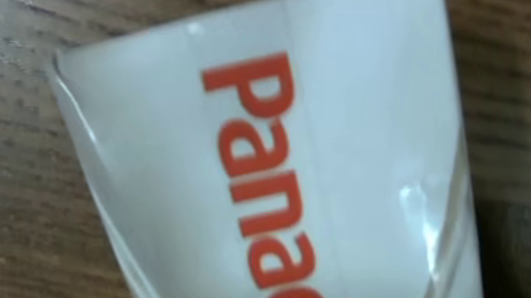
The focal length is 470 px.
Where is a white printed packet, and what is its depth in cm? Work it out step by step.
Pixel: (264, 115)
Endpoints: (121, 266), (472, 210)
Apparent size = √((472 - 121)² + (266 - 210)²) = 355 px
True size ≈ 4.7 cm
Depth = focal length · true size / apparent size = 470 · 4.7 / 355 = 6.2 cm
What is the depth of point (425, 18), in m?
0.06
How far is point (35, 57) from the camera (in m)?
0.08
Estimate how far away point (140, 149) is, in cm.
5.9
